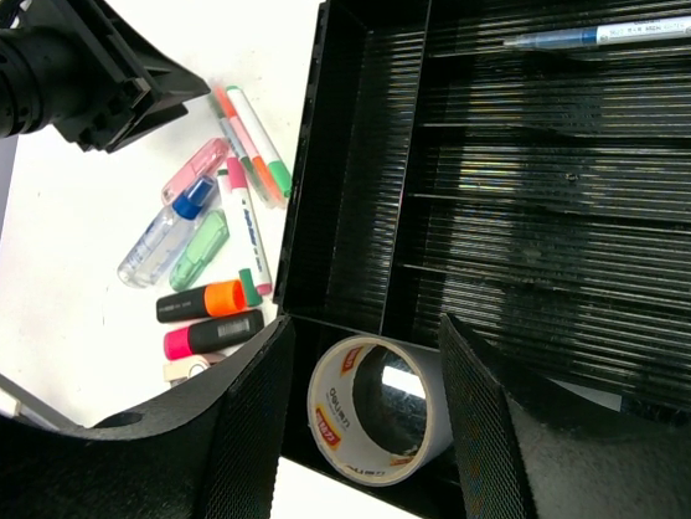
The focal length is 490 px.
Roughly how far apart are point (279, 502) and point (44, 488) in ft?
1.209

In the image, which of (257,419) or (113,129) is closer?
(257,419)

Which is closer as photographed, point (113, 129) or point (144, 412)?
point (144, 412)

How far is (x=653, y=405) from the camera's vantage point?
0.782ft

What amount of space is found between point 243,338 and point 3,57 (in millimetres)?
236

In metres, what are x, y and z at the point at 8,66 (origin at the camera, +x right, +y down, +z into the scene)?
(-0.186, -0.107, 0.275)

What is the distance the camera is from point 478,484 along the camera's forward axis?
9.6cm

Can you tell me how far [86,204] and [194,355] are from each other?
10.09 inches

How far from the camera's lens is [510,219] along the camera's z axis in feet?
0.934

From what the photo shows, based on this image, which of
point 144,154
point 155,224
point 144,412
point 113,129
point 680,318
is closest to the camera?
point 144,412

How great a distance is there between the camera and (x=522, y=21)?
28.5cm

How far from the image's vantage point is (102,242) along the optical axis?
53.0 cm

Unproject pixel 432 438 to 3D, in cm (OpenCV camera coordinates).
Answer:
(4.7, 9.7, 26.1)

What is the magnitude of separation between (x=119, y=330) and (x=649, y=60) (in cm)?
49.5

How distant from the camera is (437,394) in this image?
269 mm

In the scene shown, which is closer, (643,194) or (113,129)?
(643,194)

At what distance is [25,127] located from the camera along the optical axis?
0.296 metres

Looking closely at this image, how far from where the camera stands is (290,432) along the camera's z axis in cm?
32.9

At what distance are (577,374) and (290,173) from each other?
251 mm

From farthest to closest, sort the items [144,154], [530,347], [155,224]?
1. [144,154]
2. [155,224]
3. [530,347]

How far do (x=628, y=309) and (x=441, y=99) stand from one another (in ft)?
0.541

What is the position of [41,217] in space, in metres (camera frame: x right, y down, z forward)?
(-0.369, -0.051, 0.607)

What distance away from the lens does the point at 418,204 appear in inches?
11.78
